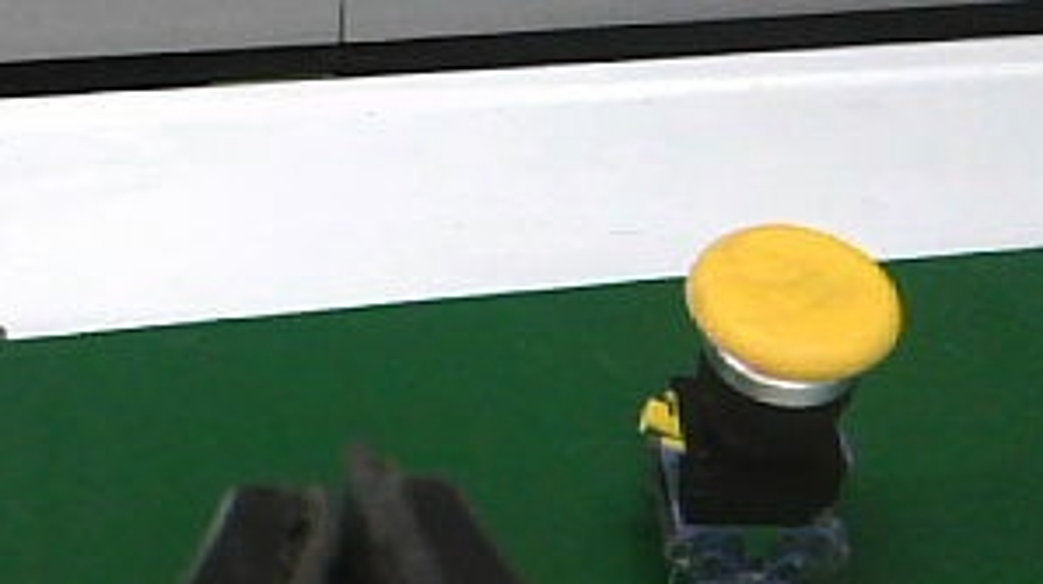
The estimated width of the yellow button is 3.7 cm.
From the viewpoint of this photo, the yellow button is 31.6 cm away.
